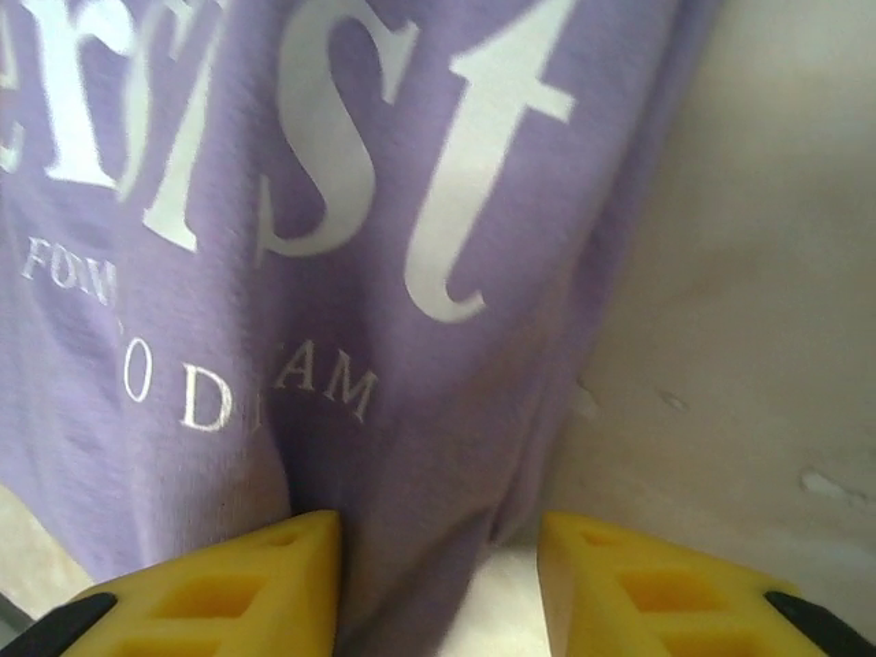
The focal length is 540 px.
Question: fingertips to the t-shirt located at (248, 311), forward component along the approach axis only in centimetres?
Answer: Still 0.5 centimeters.

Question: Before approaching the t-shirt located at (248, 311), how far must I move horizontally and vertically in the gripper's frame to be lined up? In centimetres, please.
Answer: Move 2.9 centimeters left and 4.1 centimeters up.

